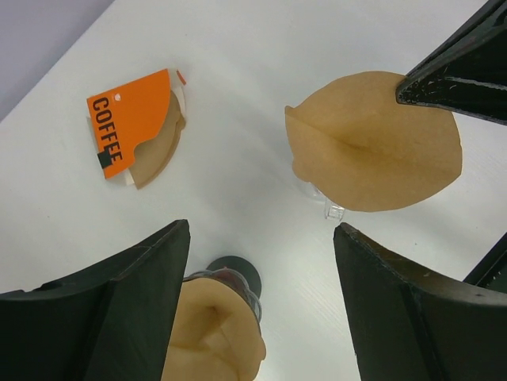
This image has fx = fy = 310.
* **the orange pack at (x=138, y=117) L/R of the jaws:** Left.
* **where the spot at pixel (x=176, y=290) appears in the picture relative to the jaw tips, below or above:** Below.
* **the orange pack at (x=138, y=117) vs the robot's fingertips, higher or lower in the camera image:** Higher.
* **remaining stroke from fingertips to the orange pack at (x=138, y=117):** 10.8 inches.
